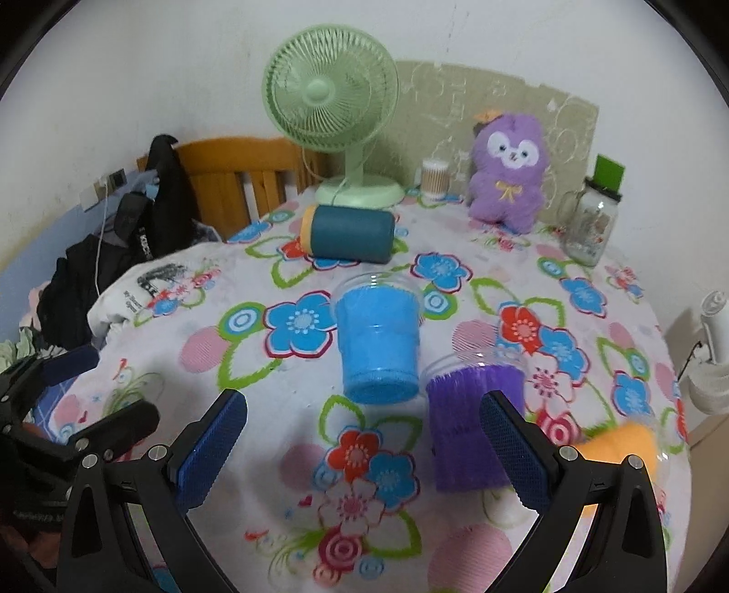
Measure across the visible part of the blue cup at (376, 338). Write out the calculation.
Real size ~ 5.8 cm
Edges: (337, 338), (418, 338)
Size in pixels = 418 - 337 = 81 px
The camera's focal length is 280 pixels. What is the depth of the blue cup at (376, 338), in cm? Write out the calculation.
Distance = focal length * real size / size in pixels = 280 * 5.8 / 81 = 20.0 cm
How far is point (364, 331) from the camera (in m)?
0.19
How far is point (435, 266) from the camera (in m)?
0.34
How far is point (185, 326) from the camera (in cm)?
26.9
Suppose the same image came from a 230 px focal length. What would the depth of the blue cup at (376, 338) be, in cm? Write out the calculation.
Distance = focal length * real size / size in pixels = 230 * 5.8 / 81 = 16.5 cm
